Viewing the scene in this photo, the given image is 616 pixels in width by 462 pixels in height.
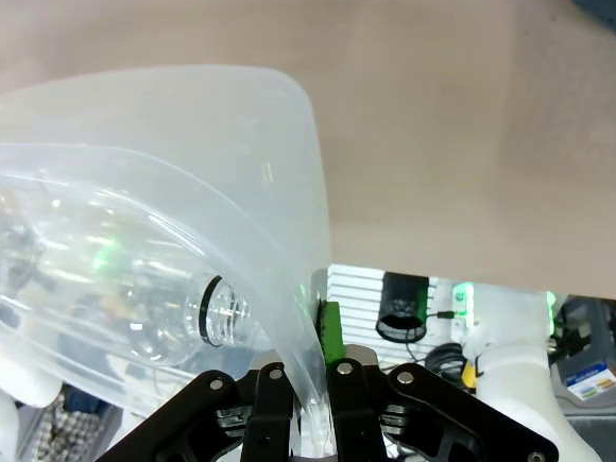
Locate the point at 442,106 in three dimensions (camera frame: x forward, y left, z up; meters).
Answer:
(0.291, -0.109, 0.102)

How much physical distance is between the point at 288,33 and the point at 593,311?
5.674 ft

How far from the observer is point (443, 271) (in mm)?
406

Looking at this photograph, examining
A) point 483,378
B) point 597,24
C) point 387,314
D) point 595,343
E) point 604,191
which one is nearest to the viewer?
point 597,24

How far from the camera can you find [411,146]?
1.052 feet

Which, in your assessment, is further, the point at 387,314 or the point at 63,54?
the point at 387,314

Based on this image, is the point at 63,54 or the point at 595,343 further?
the point at 595,343

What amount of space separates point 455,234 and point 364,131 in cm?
14.2

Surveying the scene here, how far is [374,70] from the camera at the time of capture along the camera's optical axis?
0.937 feet

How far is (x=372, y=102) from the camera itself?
304 mm

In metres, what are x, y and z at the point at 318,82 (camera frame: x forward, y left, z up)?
(0.303, -0.008, 0.123)

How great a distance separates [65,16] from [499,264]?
0.529 meters

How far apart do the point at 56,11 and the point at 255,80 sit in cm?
23.8

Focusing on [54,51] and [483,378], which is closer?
[54,51]

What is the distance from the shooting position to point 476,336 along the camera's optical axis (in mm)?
513

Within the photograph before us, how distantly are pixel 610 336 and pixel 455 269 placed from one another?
1.474 metres

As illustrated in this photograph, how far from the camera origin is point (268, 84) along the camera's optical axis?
12.19 inches

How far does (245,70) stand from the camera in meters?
0.308

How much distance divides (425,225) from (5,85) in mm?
545

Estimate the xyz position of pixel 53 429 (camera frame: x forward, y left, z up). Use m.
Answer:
(1.623, 1.432, -1.107)

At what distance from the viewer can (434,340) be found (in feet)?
2.304

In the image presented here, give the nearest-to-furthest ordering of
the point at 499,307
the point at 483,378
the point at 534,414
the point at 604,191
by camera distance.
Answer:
the point at 604,191 → the point at 534,414 → the point at 483,378 → the point at 499,307

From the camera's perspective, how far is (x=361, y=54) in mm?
279
